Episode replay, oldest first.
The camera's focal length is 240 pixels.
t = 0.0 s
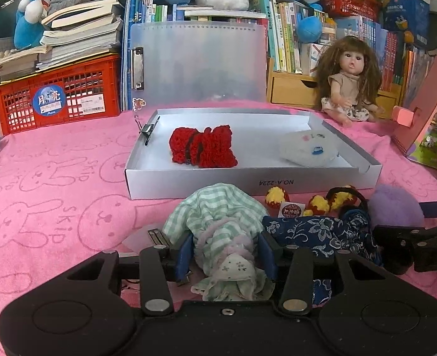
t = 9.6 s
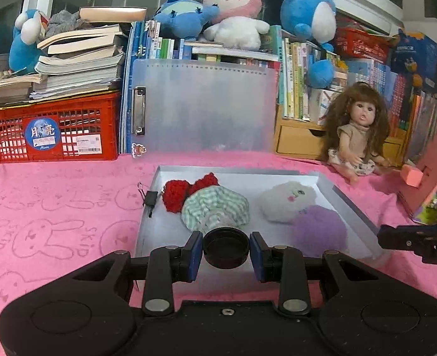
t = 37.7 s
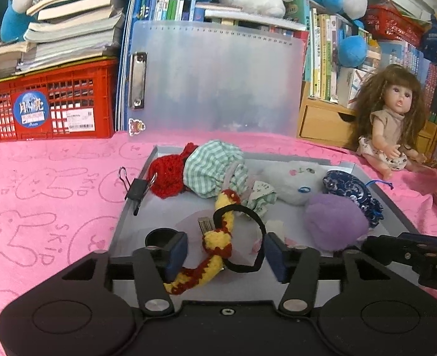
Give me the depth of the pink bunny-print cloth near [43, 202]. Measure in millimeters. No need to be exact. 217 millimeters
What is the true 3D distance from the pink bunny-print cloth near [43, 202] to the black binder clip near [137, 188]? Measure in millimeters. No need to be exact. 133 millimeters
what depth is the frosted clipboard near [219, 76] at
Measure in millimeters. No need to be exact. 389 millimeters
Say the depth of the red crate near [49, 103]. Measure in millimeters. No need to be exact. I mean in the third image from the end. 441 millimeters
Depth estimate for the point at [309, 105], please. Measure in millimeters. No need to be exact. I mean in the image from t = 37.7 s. 440 millimeters
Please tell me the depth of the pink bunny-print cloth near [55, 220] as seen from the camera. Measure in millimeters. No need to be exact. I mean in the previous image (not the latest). 265 millimeters
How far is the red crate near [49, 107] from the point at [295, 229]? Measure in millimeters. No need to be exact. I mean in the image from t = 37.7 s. 457 millimeters
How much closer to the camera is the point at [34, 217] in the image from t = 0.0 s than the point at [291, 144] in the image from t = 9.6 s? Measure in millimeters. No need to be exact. 367 millimeters
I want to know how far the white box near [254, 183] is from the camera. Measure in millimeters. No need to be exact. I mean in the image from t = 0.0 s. 228 millimeters
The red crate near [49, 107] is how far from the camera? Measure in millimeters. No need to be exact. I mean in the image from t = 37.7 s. 347 millimeters
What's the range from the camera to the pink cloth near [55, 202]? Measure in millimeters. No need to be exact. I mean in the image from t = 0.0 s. 215 millimeters
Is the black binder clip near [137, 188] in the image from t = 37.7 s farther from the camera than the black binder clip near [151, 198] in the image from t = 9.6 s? no
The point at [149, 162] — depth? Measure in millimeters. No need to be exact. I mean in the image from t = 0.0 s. 285 millimeters
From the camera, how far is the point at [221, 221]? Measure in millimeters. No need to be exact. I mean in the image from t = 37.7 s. 171 millimeters
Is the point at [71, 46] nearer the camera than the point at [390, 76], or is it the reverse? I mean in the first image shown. the point at [71, 46]
